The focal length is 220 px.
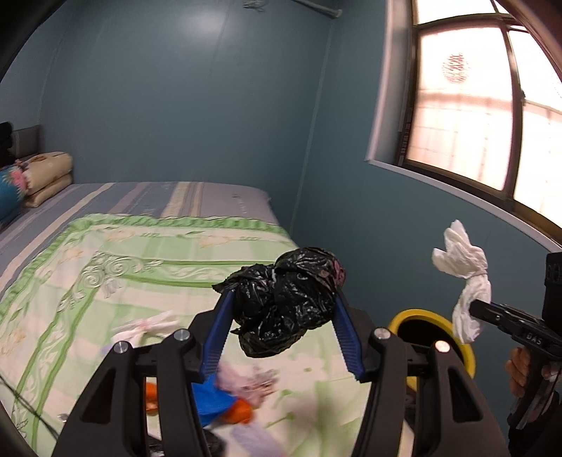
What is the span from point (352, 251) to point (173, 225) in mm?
821

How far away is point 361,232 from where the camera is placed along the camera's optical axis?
0.972 meters

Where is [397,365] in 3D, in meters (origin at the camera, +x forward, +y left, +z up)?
(0.053, -0.037, -0.040)

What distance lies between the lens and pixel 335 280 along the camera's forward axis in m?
0.108

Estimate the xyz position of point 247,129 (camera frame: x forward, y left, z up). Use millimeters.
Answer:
(1456, 257, 818)

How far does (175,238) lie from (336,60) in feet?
5.173

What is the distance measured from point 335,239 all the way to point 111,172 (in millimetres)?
1781

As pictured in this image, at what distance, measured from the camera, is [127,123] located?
3.831 feet

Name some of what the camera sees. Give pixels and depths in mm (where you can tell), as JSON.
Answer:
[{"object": "window", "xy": [492, 116]}, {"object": "bin", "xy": [432, 327], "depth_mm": 452}, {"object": "crumpled black plastic bag", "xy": [285, 299], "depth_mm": 102}]

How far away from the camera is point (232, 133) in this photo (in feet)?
4.738

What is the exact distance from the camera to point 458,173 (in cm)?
60.7

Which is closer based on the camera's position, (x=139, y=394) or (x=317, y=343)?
(x=139, y=394)

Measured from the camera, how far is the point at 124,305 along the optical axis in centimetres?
37.0

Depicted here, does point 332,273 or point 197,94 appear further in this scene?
point 197,94

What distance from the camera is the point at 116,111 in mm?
1086

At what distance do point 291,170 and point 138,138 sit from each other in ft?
4.174

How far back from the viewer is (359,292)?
0.954 m
